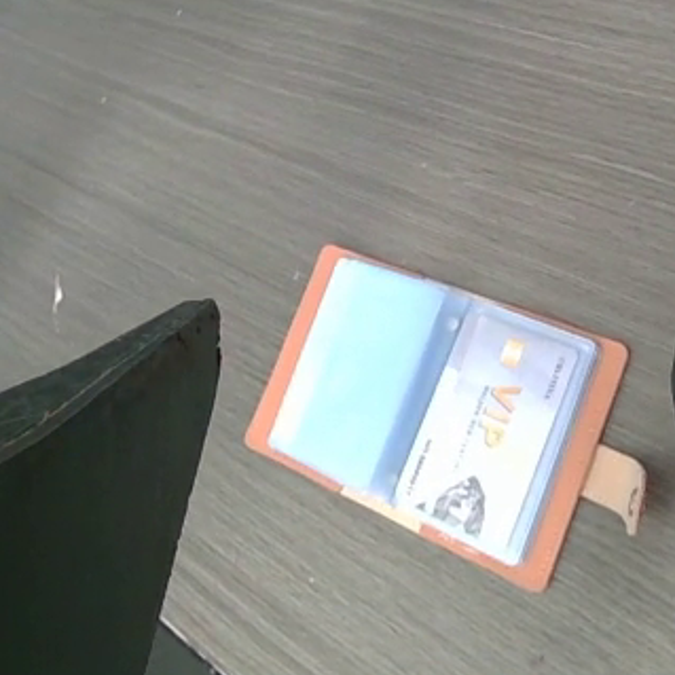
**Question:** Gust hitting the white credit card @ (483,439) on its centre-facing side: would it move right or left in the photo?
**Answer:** right

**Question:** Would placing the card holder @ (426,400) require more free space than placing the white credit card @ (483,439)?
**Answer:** yes

